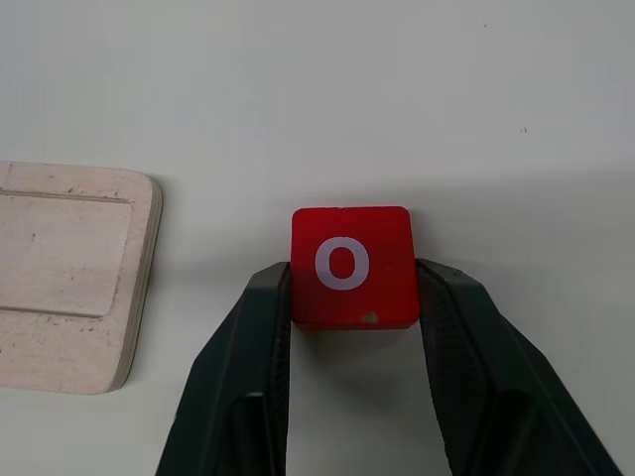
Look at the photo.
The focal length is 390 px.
**Give me the range from the camera to point (61, 379). Answer in centimetres. Round it.**
10 cm.

**Okay, point (475, 460) versus point (181, 345): which one's closer to the camera?**
Point (475, 460).

**how about point (180, 332), is it farther than 4.8 cm from the camera
(yes/no)**
Yes.

**Estimate how far from the lens point (443, 197) is. Answer in centimetres. Round it.**
12 cm.

**Depth-wise, how much farther is point (501, 269) than point (239, 337) (centimetres)? Round it.**
5 cm.

**What distance separates point (180, 332) from point (61, 379) (centimetres)? Round it.**
3 cm.

